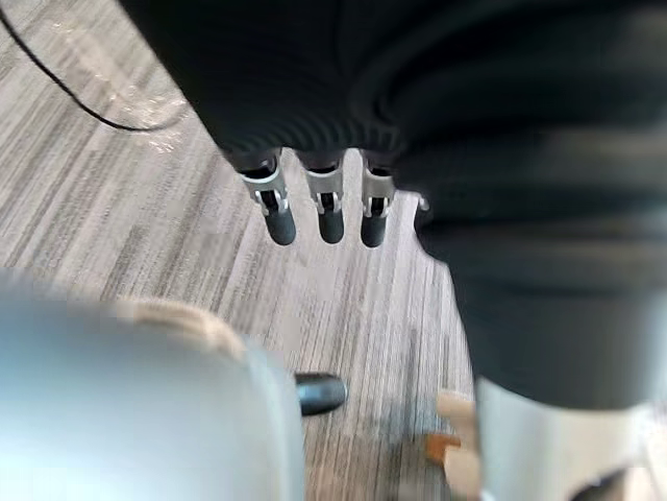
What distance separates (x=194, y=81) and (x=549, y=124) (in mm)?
65

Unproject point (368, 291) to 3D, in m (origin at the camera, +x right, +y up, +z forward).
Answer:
(0.049, -0.060, 0.612)

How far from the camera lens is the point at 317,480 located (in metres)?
0.50

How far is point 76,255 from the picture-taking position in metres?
0.50

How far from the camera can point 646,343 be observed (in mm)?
73

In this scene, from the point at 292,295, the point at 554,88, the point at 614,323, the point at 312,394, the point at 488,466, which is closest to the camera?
the point at 554,88

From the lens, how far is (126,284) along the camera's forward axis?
19.84 inches

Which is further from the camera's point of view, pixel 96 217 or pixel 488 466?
pixel 96 217

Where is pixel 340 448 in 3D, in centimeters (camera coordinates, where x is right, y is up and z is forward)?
(-0.5, -30.8, 52.0)

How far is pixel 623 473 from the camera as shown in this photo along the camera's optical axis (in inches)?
4.74

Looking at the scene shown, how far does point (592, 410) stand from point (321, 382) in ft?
1.30

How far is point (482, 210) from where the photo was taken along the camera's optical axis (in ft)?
0.22

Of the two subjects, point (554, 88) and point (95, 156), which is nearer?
point (554, 88)

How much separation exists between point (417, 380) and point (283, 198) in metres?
0.52

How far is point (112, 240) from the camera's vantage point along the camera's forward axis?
51.7 cm

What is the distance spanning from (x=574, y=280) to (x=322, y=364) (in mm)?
522

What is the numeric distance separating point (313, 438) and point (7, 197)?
60.5 centimetres

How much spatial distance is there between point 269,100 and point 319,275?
0.53 metres

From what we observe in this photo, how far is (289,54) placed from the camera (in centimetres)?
5.2

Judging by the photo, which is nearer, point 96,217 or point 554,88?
point 554,88

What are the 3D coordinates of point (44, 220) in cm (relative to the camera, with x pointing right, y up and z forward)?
(-47.1, 6.3, 49.5)

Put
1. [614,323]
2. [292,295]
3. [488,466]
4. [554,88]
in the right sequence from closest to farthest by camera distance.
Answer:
[554,88] → [614,323] → [488,466] → [292,295]

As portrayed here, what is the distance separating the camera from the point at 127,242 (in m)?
0.52
